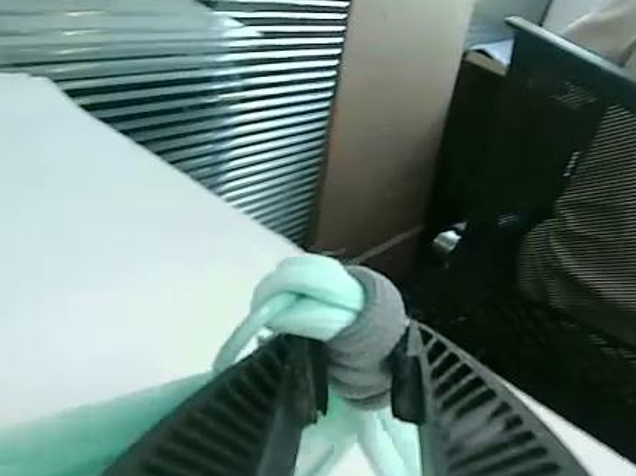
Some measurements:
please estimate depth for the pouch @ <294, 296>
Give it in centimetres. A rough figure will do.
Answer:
I'd say 14 centimetres.
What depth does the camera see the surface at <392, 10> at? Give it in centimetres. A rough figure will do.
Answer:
Around 117 centimetres.
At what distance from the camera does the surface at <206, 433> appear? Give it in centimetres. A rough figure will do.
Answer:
It's about 10 centimetres away.
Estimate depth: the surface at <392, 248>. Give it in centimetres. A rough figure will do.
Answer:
Close to 158 centimetres.
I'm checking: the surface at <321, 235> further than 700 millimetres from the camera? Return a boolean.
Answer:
True
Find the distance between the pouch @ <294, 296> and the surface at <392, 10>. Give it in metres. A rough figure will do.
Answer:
Approximately 1.13 metres.
